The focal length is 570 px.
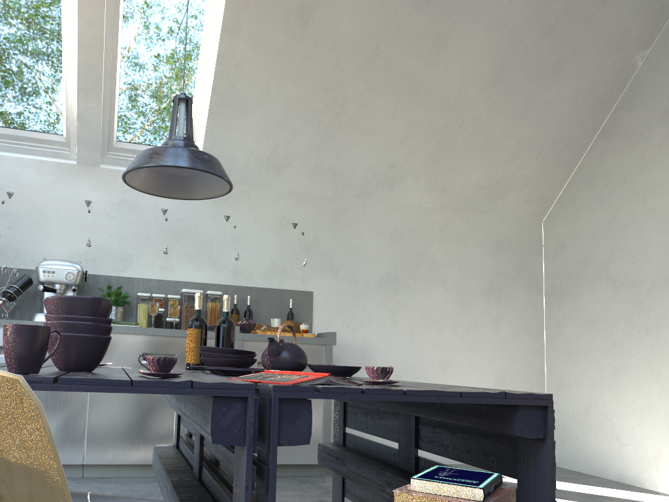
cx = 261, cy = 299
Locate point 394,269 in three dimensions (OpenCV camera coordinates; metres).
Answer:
(1.20, -0.28, 5.23)

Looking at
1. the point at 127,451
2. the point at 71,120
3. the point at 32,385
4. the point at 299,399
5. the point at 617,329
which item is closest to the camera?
the point at 32,385

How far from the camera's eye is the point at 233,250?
4862 mm

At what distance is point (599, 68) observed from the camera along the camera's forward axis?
469 cm

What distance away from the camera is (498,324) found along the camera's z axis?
5.46 metres

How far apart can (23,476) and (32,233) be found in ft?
13.1

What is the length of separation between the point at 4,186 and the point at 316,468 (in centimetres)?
323

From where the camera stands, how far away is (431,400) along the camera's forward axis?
1412mm

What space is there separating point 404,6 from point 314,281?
223 cm

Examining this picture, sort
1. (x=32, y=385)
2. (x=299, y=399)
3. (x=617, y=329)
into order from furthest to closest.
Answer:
(x=617, y=329)
(x=299, y=399)
(x=32, y=385)

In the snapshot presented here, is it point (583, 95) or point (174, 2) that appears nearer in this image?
point (174, 2)

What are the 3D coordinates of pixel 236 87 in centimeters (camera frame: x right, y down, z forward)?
(-19, -162, 437)

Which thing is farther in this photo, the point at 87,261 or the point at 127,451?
the point at 87,261

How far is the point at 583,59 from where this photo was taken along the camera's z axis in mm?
4620

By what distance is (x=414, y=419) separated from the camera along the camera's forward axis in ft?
7.05

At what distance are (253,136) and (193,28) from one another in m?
0.91

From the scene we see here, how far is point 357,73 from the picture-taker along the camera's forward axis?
174 inches

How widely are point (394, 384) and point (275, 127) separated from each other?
329cm

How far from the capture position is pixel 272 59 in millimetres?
4266

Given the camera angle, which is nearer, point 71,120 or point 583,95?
point 71,120

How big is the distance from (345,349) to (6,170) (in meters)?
3.12

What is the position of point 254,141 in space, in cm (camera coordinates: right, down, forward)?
(-6, -130, 469)

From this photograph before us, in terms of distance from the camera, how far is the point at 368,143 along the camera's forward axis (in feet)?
15.9
